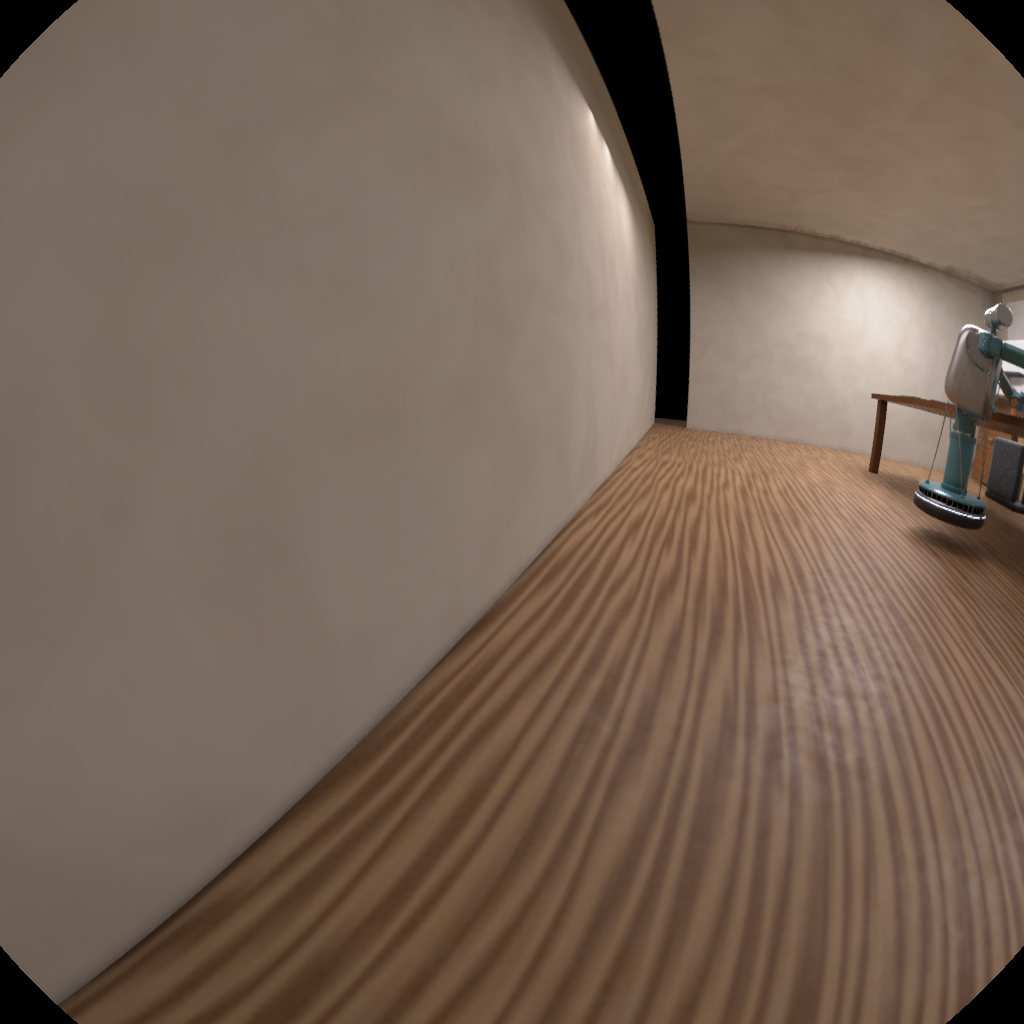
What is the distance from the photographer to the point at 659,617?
967 mm

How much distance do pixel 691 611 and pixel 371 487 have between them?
85.1 cm

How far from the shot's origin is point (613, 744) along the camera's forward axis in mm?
601

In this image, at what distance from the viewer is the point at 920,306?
278.6 centimetres

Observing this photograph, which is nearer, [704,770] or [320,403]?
[320,403]

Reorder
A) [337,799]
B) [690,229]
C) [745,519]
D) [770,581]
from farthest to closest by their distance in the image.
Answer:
[690,229], [745,519], [770,581], [337,799]

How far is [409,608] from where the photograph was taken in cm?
70.6

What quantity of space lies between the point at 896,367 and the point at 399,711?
20.147 ft

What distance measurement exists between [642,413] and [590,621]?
3.204 metres

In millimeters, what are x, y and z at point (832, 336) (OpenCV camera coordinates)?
(3979, -2179, 3577)

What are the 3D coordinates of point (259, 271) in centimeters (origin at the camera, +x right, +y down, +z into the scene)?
(-28.2, -26.9, 33.5)

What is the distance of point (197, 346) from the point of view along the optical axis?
0.295m

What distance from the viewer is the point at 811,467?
2.799m

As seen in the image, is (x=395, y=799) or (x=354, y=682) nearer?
(x=395, y=799)

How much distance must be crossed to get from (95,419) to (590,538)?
4.674 ft

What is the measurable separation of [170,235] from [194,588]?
1.194ft

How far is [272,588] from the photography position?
43.0cm

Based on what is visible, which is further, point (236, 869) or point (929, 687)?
point (929, 687)

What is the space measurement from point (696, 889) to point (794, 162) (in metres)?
4.445

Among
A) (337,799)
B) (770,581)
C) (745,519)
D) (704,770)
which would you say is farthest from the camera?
(745,519)

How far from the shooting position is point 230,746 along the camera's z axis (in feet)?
1.180

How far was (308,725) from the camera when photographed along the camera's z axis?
48.8cm

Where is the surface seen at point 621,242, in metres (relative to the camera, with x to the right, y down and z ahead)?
(0.709, -1.745, 2.152)
